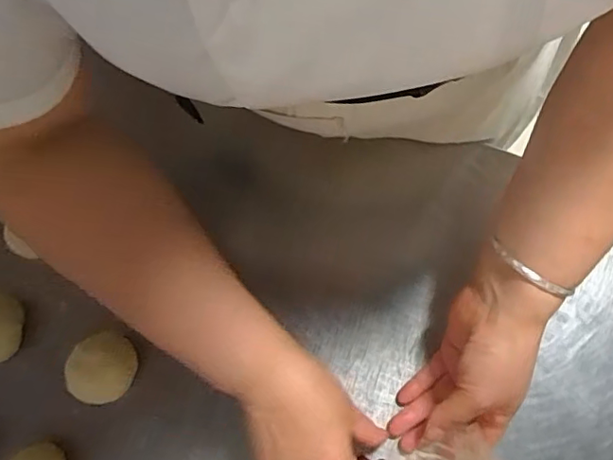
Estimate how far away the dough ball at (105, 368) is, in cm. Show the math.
Edges: (63, 367), (138, 367)
Physical size ≈ 6.2 cm
Size in pixels = 138 - 63 = 75 px
Focal length ≈ 550 px
Distance from the camera = focal length · physical size / size in pixels = 550 · 6.2 / 75 = 45.5 cm
